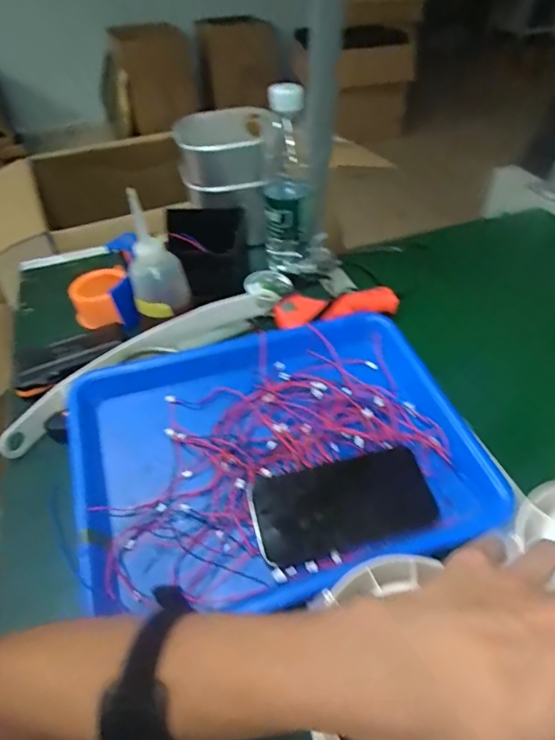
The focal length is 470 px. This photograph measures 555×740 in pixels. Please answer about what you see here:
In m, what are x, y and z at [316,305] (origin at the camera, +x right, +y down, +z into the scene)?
(0.047, -0.076, 0.557)

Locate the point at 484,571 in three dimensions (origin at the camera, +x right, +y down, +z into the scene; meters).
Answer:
(0.099, 0.097, 0.226)

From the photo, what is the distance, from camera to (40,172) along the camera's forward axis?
98.6 cm

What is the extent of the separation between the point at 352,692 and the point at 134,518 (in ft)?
0.814

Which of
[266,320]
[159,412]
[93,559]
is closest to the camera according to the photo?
[93,559]

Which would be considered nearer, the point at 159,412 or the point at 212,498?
the point at 212,498

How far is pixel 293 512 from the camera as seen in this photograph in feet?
1.239

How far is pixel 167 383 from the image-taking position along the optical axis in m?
0.466

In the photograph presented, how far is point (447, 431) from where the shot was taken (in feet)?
1.416

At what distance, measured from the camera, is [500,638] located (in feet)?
0.649

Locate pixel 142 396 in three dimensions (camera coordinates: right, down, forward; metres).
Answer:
(-0.131, 0.026, 0.459)

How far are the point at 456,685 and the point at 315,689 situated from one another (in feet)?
0.180

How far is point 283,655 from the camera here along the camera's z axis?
19.9cm

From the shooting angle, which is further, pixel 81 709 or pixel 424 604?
pixel 81 709

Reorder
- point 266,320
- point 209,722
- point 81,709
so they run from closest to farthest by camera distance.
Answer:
point 209,722 → point 81,709 → point 266,320

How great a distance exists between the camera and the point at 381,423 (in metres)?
0.437

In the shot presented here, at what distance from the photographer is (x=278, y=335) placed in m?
0.476

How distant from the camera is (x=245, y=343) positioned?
472 mm

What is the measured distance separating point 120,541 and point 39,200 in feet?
3.251

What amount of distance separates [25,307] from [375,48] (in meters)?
2.408

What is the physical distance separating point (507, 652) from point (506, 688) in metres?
0.013

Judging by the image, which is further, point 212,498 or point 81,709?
point 212,498

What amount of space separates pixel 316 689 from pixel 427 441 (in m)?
0.276
